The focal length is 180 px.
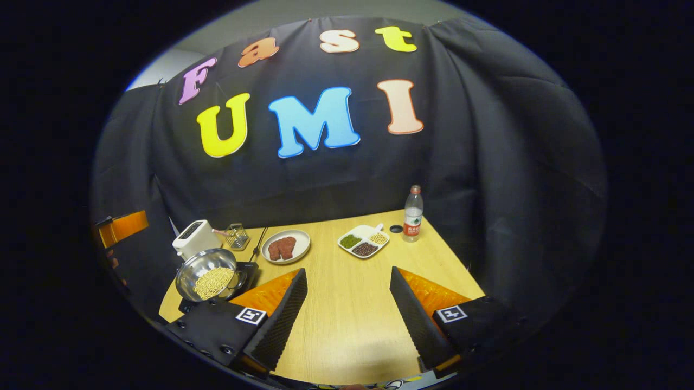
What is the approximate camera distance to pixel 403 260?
1.633ft

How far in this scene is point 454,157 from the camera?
0.711 meters

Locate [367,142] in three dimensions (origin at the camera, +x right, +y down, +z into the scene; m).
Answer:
(0.085, -0.279, 0.715)

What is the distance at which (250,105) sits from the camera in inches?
23.58

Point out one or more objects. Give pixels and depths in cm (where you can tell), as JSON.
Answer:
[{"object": "water bottle", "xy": [413, 220]}, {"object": "pot", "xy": [208, 277]}, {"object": "wooden table", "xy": [347, 325], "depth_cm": 30.7}]

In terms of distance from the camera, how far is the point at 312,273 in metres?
0.504

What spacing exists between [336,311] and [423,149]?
80.0 cm

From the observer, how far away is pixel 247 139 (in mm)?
656

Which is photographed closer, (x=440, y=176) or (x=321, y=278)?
(x=321, y=278)

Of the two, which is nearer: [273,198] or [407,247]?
[407,247]

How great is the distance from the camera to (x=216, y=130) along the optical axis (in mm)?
594

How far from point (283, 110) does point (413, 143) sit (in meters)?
0.610

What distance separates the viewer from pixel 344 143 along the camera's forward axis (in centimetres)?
71.0

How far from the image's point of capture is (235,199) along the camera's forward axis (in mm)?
745

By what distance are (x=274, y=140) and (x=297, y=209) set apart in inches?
14.94

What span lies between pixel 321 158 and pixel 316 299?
610 mm

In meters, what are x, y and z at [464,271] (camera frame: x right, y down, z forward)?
(0.344, 0.240, 0.387)

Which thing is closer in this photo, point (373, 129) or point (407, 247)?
point (407, 247)
